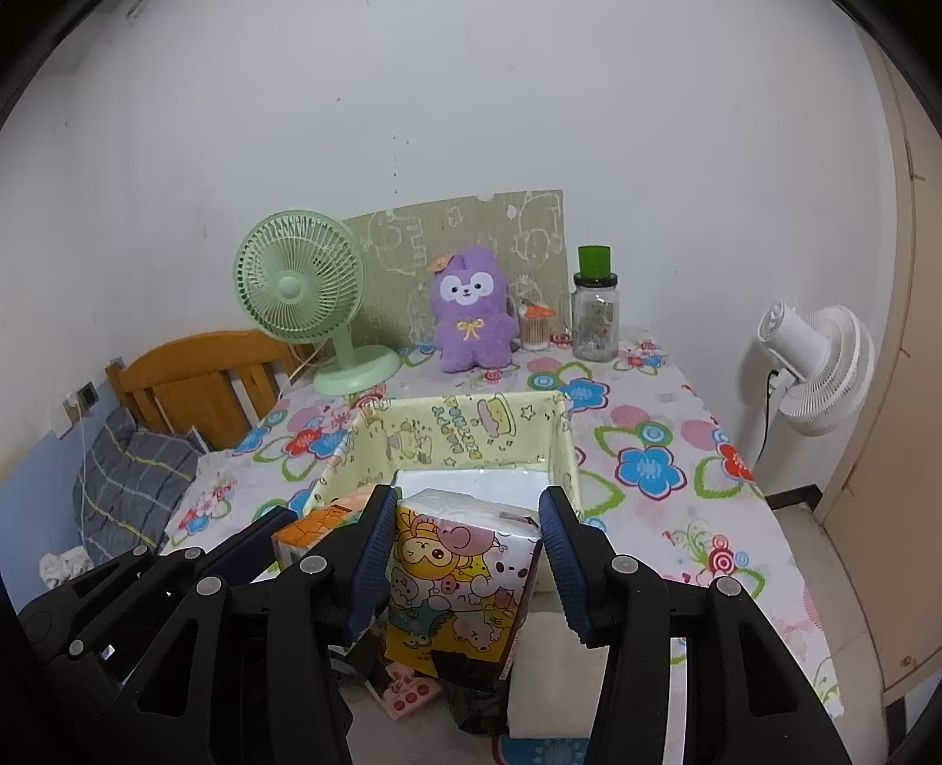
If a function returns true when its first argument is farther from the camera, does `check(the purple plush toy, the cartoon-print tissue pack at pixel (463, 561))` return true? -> yes
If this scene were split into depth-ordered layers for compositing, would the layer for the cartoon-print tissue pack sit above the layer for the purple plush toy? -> yes
